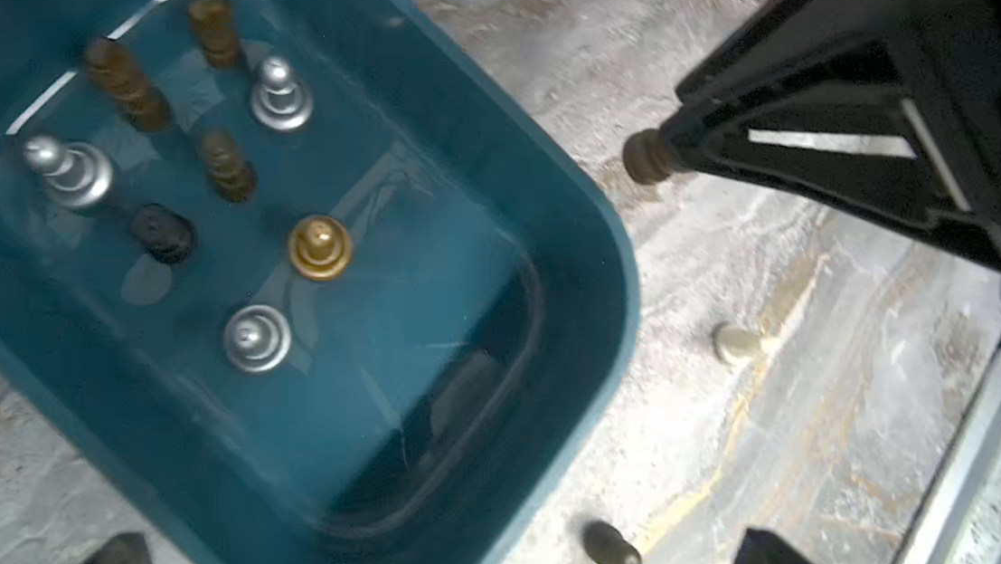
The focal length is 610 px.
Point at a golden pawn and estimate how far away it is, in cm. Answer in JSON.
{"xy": [320, 244], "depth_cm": 23.4}
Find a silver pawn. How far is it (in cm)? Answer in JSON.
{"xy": [73, 169], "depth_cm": 22.6}
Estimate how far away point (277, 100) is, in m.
0.25
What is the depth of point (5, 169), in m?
0.23
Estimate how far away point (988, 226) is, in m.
0.09
